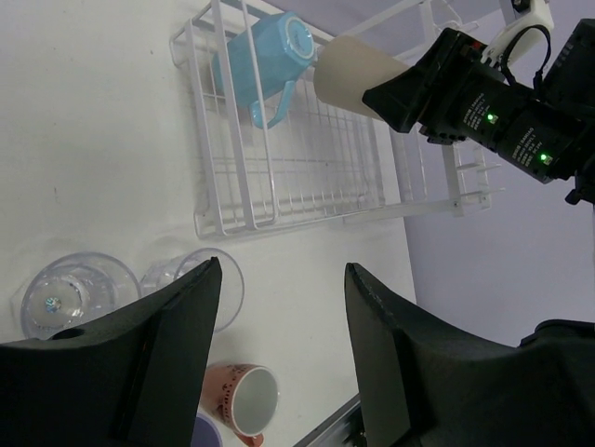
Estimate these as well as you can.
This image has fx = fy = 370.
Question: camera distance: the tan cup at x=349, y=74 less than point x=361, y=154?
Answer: Yes.

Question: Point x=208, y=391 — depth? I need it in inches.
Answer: 15.4 inches.

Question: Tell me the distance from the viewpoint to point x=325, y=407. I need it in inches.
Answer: 23.4 inches.

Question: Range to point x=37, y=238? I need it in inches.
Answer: 12.9 inches.

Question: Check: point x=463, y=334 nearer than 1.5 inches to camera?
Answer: No.

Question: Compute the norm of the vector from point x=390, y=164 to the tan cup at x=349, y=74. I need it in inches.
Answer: 18.7 inches.

